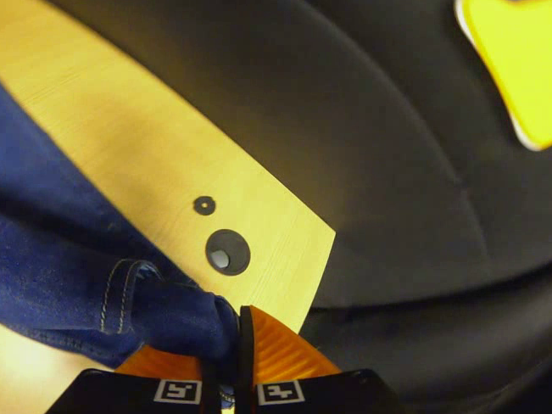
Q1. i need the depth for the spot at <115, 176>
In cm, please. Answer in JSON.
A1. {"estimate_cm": 23.3}

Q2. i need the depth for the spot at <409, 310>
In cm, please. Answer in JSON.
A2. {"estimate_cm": 43.7}

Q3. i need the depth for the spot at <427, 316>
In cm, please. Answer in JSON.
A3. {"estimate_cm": 40.8}

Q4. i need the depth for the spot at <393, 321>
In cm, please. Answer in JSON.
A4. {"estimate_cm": 45.0}

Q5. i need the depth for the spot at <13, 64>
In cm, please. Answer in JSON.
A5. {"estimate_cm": 16.7}

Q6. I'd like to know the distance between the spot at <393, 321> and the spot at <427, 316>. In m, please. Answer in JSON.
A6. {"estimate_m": 0.071}

